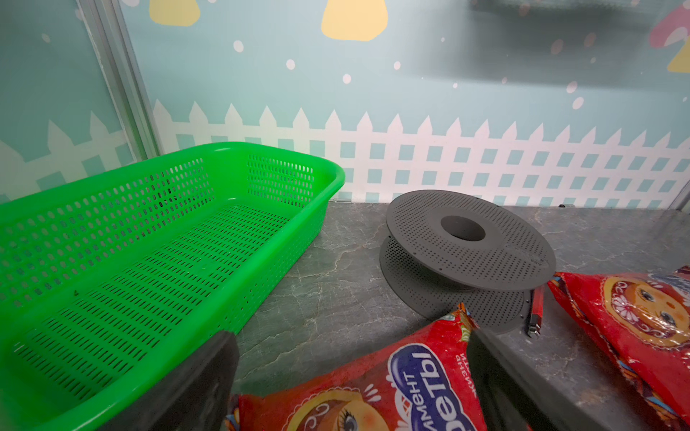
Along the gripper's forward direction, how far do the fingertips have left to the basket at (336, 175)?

roughly 27.3 cm

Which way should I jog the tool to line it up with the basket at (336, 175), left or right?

left

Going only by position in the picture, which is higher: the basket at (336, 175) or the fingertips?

the basket at (336, 175)

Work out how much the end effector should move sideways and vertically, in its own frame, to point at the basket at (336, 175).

left 1.6 cm, then down 2.9 cm

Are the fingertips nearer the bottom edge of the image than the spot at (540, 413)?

no

